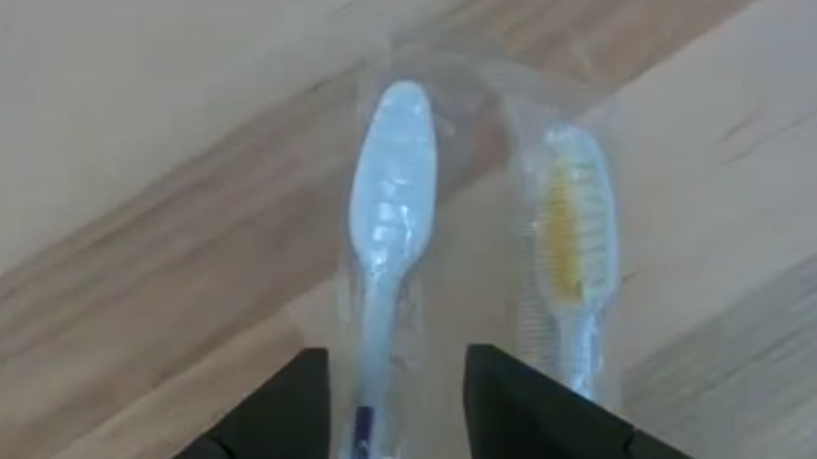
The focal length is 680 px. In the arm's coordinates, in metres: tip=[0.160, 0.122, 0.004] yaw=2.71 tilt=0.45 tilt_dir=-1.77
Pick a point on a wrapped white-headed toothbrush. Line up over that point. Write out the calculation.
Wrapped white-headed toothbrush: at (390, 208)
Spot straight below the gripper: (406, 363)
Gap right in the picture ≈ -0.002 m
Gap up in the picture ≈ 0.029 m
Picture right, in the arm's axes = (cos(yaw), sin(yaw)) = (cos(2.71), sin(2.71)) = (-0.908, 0.418)
Picture up, in the arm's axes = (-sin(yaw), cos(yaw)) = (-0.418, -0.908)
Move = gap right × picture right + gap up × picture up = -0.002 × (-0.908, 0.418) + 0.029 × (-0.418, -0.908) = (-0.010, -0.027) m
Goal = tip + move = (0.160, 0.122) + (-0.010, -0.027) = (0.150, 0.095) m
Distance to move = √((-0.010)² + (-0.027)²) = 0.029 m
Lined up to begin with (within 0.02 m)? 0.029 ≥ 0.02, so no
